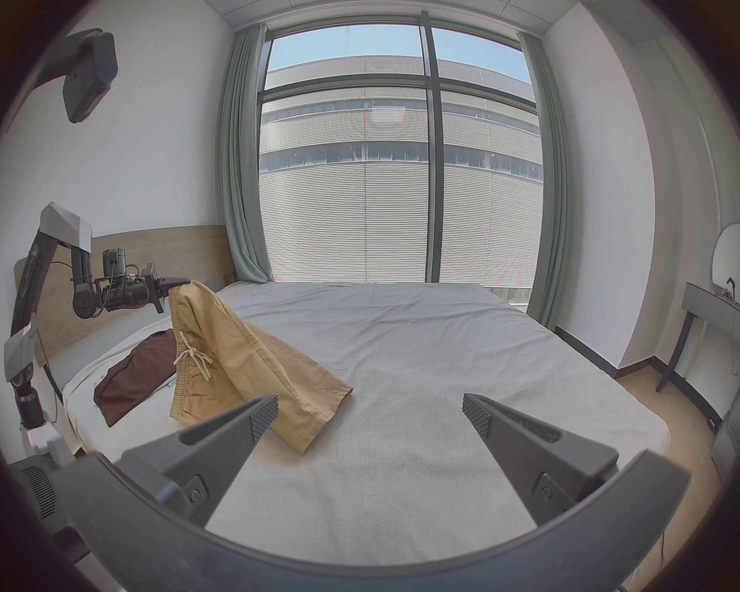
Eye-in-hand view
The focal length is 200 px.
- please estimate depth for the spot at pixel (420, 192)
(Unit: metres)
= 1.41
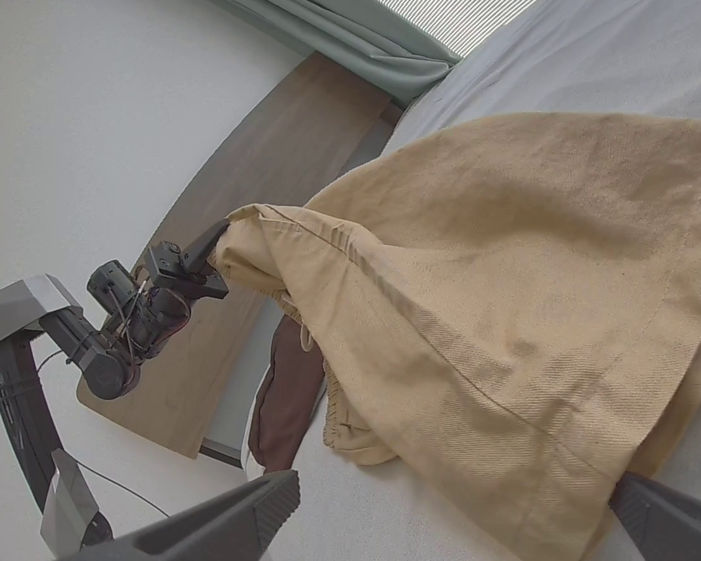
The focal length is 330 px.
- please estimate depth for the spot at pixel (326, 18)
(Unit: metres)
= 1.08
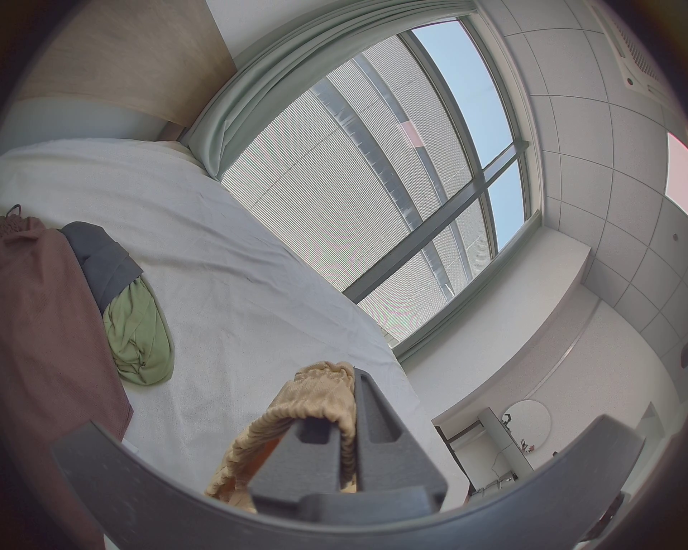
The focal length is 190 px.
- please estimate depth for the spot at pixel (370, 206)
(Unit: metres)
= 1.30
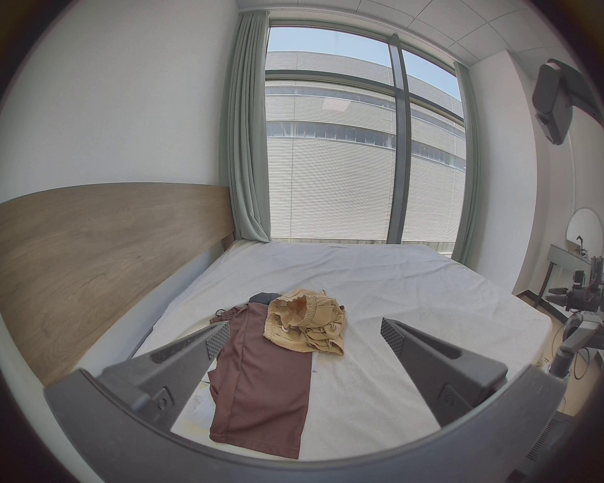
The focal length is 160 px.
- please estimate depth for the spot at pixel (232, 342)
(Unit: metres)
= 0.37
